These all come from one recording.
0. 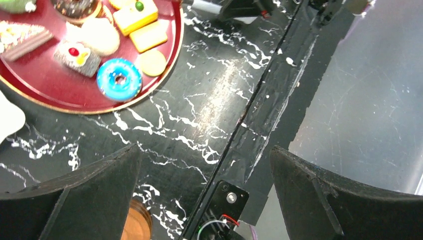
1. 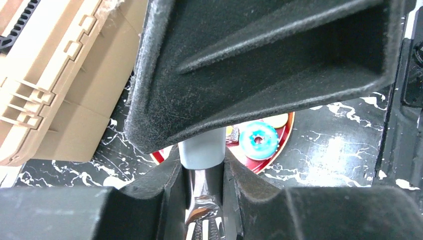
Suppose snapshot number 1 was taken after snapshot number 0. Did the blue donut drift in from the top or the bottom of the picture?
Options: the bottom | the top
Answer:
the top
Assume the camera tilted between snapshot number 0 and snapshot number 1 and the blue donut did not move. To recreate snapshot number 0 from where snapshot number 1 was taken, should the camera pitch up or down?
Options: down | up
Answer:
down
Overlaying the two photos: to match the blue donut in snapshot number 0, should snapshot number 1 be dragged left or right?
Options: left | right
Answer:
left
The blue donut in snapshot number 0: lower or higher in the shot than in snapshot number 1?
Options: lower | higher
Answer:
higher
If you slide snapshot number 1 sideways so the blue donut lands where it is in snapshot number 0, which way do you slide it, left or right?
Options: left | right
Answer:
left
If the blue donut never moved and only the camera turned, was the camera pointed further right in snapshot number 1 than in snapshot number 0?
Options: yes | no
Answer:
no
